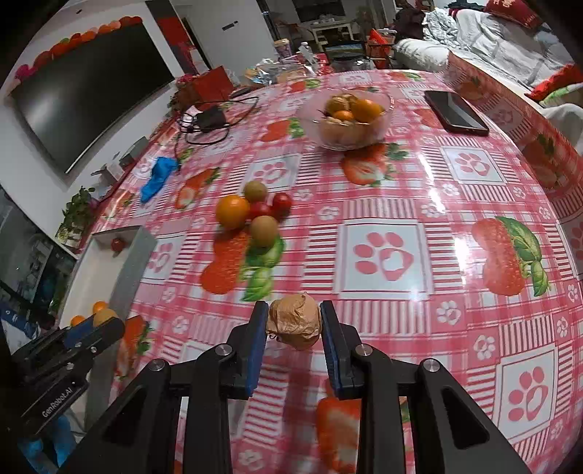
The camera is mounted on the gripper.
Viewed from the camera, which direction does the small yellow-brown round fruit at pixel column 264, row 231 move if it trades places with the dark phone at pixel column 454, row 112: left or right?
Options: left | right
right
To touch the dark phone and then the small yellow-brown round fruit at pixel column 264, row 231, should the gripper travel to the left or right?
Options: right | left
left
